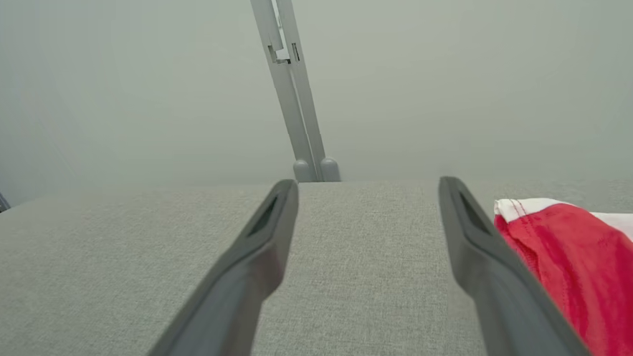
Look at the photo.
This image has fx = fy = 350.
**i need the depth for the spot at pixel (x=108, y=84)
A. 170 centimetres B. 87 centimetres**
B

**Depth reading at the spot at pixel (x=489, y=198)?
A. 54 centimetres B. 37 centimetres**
B

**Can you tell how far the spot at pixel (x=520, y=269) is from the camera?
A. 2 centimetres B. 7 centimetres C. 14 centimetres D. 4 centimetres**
B

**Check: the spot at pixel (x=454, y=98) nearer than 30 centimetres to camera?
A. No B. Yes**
A

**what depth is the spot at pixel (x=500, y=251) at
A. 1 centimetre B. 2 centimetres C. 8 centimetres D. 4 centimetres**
C

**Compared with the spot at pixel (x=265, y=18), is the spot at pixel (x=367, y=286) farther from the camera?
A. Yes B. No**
B

